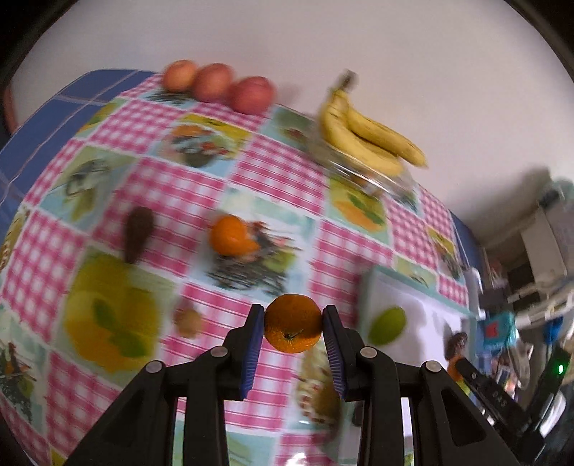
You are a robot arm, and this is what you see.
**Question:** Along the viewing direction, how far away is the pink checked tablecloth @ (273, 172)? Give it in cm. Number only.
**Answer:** 27.5

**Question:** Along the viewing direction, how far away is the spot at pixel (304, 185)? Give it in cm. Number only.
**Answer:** 28.6

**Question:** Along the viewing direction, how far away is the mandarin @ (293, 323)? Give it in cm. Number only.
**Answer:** 10.9

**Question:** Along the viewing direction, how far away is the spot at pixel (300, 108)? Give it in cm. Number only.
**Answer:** 37.9

